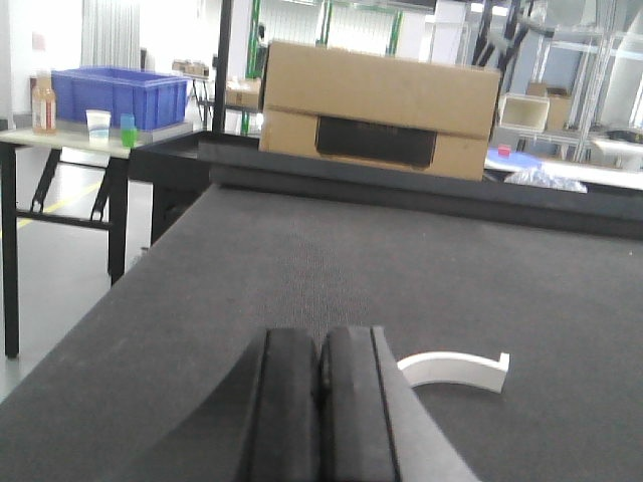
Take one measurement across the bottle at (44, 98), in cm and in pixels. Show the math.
Physical span ≈ 17.9 cm
Edge pixels: (44, 74), (44, 134)
Apparent span = 134 − 74 = 60 px
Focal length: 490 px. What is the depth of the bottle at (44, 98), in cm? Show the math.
Distance = focal length × physical span / apparent span = 490 × 17.9 / 60 = 146.2 cm
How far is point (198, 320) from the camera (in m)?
0.48
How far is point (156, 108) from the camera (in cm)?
158.7
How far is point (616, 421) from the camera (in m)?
0.41
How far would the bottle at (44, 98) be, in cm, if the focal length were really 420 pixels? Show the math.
Distance = focal length × physical span / apparent span = 420 × 17.9 / 60 = 125.3 cm
